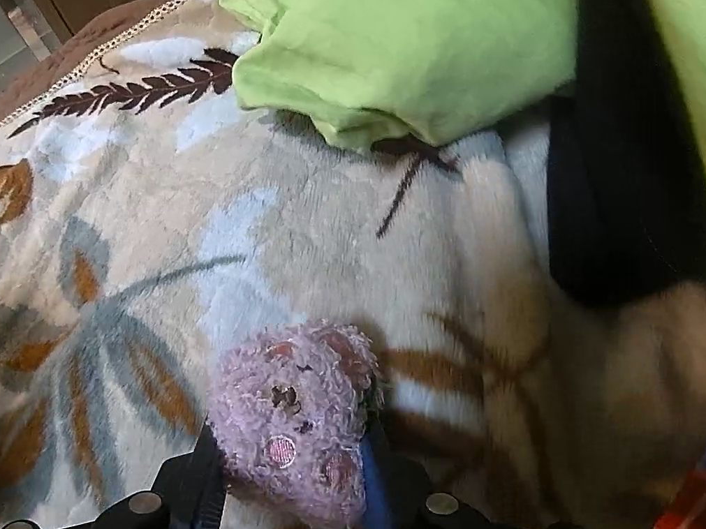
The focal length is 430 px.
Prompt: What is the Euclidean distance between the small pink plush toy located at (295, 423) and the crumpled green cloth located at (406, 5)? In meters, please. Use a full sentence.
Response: The estimated distance from the crumpled green cloth located at (406, 5) to the small pink plush toy located at (295, 423) is 0.121 m.

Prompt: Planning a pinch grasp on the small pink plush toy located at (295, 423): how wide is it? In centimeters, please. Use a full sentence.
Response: The width of the small pink plush toy located at (295, 423) is 4.0 cm.

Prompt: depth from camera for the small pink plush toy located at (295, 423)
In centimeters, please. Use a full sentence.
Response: From the viewpoint of this photo, the small pink plush toy located at (295, 423) is 9.9 cm away.

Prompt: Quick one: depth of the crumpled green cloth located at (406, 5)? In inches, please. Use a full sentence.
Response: The crumpled green cloth located at (406, 5) is at a depth of 3.8 in.

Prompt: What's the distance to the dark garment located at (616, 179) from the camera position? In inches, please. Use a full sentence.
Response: The estimated depth of the dark garment located at (616, 179) from the camera is 3.8 in.

